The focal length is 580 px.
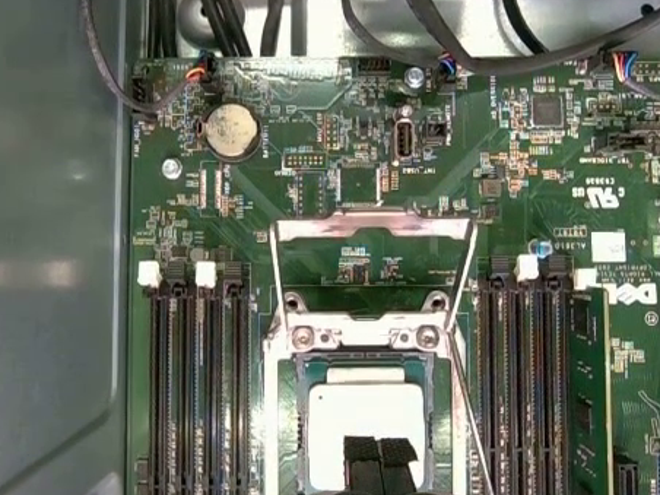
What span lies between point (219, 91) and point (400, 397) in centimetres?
13.4

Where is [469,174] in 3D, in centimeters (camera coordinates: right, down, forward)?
(5.4, -2.8, 22.3)

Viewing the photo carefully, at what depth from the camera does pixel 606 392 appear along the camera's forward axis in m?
0.189

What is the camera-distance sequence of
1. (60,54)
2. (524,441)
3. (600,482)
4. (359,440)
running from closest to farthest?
(359,440) < (60,54) < (600,482) < (524,441)

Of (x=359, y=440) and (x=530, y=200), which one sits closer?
(x=359, y=440)

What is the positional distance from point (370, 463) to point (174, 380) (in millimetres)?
115

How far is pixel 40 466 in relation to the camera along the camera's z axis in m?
0.163

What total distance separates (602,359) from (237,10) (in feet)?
0.636

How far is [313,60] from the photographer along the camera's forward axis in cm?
22.3

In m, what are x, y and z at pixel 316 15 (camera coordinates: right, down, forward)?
(-0.006, -0.098, 0.238)

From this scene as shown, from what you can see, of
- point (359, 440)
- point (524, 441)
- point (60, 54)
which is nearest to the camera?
point (359, 440)

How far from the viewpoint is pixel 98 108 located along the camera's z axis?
200 millimetres

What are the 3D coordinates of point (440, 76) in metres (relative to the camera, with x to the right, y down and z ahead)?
(0.041, -0.063, 0.210)

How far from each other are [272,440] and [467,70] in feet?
0.509

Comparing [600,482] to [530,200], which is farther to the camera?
[530,200]

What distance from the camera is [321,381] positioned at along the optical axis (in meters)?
0.215

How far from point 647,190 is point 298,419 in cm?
16.0

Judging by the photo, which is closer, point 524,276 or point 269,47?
point 524,276

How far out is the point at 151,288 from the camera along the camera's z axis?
208mm

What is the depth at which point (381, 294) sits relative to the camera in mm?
223

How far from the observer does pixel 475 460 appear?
0.220 meters

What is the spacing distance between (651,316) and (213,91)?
19.0cm

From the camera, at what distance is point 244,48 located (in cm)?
23.5
